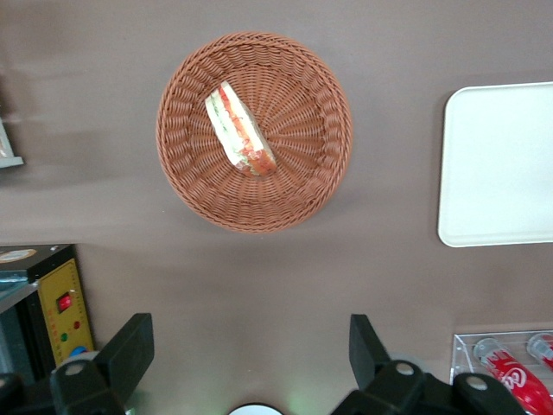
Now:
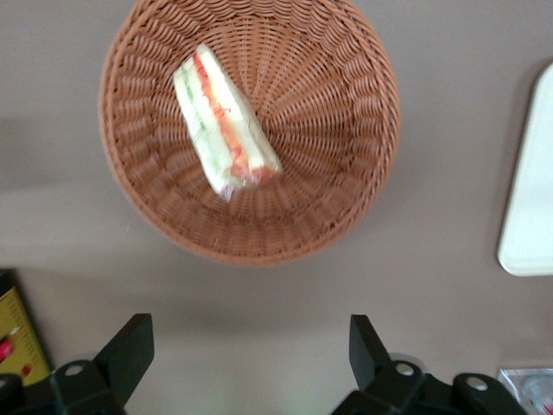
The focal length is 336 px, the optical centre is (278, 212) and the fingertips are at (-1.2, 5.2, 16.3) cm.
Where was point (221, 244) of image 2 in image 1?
[233, 216]
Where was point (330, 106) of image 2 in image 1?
[308, 122]
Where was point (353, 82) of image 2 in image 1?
[322, 105]
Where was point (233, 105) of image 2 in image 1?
[244, 115]
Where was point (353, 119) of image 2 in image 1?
[324, 130]
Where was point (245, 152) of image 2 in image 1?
[252, 141]
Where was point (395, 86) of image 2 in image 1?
[347, 106]
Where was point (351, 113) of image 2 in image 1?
[322, 126]
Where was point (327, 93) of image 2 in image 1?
[305, 113]
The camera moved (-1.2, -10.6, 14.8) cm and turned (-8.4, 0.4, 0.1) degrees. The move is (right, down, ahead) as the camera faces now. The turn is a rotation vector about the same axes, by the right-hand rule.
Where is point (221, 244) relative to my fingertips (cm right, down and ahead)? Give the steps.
In image 1: (233, 216)
Lens distortion: small
Corrected for the turn = (233, 216) rotated by (8.4, -0.4, -0.1) degrees = (230, 167)
Parallax in y = 167 − 244 = -77 px
Pixels from centre = 167 − 212 = -45 px
Depth = (focal length × move down − pixels from centre × move ahead) / parallax = (336 × (-10.6) − (-45) × 14.8) / (-77) = (-3561.6 − (-666)) / (-77) = -2895.6 / (-77) = 37.6 cm
Right of the camera = (x − centre x) × depth / focal length = (221 − 278) × 37.6 / 336 = -6.4 cm
Down from the camera = (y − centre y) × depth / focal length = (244 − 212) × 37.6 / 336 = 3.6 cm
Offset = (right, down, depth) − fingertips = (-6.4, 3.6, 37.6) − (-1.2, 5.2, 16.3) = (-5.2, -1.6, 21.3) cm
Is that point where the fingertips would close? no
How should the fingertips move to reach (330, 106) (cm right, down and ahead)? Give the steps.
In image 1: (308, 122)
Lens distortion: small
Corrected for the turn = (308, 122) rotated by (8.4, -0.4, -0.1) degrees = (307, 67)
Parallax in y = 67 − 106 = -39 px
Pixels from centre = 67 − 212 = -145 px
Depth = (focal length × move down − pixels from centre × move ahead) / parallax = (336 × (-10.6) − (-145) × 14.8) / (-39) = (-3561.6 − (-2146)) / (-39) = -1415.6 / (-39) = 36.3 cm
Right of the camera = (x − centre x) × depth / focal length = (330 − 278) × 36.3 / 336 = 5.6 cm
Down from the camera = (y − centre y) × depth / focal length = (106 − 212) × 36.3 / 336 = -11.5 cm
Offset = (right, down, depth) − fingertips = (5.6, -11.5, 36.3) − (-1.2, 5.2, 16.3) = (6.8, -16.7, 20.0) cm
Is that point where the fingertips would close? no
